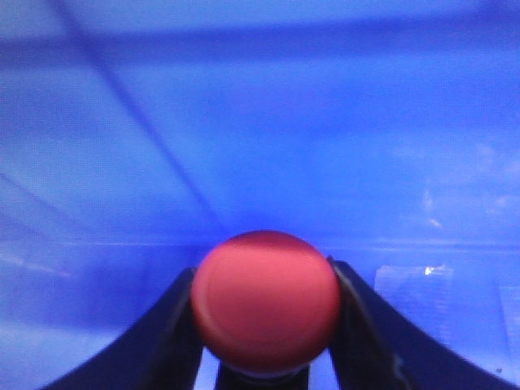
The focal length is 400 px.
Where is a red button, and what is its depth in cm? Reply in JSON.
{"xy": [266, 288], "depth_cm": 9.0}
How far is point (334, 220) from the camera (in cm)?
14.6
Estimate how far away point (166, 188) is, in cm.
13.1
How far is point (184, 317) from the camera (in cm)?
9.0
